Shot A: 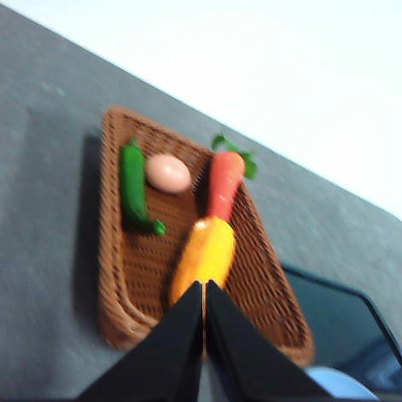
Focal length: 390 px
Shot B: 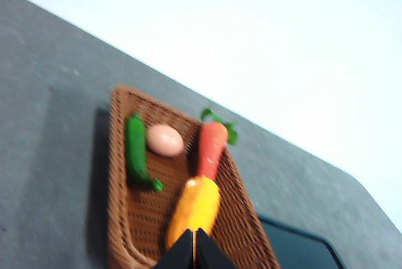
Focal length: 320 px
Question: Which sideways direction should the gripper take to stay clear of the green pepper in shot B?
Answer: Right

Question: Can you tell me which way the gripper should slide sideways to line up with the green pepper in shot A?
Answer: Left

